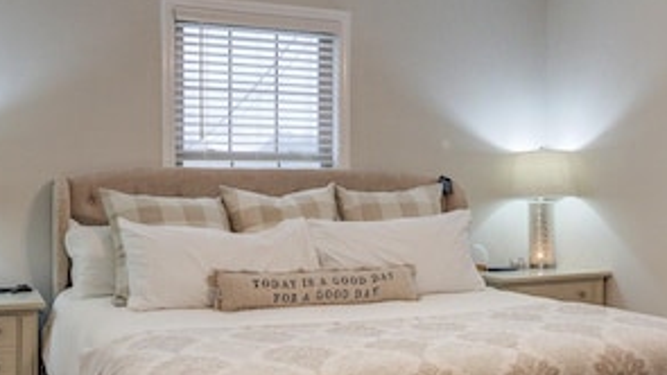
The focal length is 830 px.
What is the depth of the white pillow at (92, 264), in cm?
363.3
